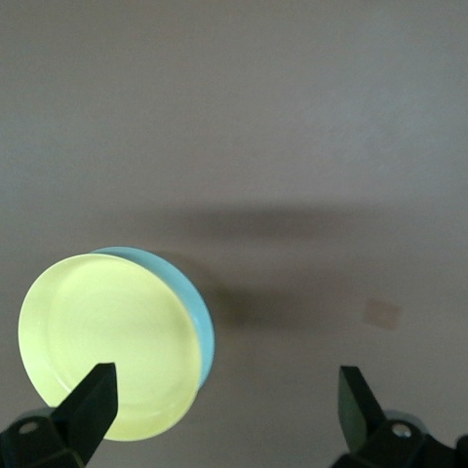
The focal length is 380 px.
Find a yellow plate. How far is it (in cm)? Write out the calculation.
Pixel: (96, 307)
Edges: (26, 296), (195, 393)
Size in pixels = √((195 − 26)² + (393 − 296)²) = 195 px
Real size ≈ 18.1 cm
Distance = focal length × real size / size in pixels = 380 × 18.1 / 195 = 35.3 cm
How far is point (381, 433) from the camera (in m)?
0.103
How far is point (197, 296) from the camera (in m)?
0.350
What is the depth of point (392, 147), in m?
0.307
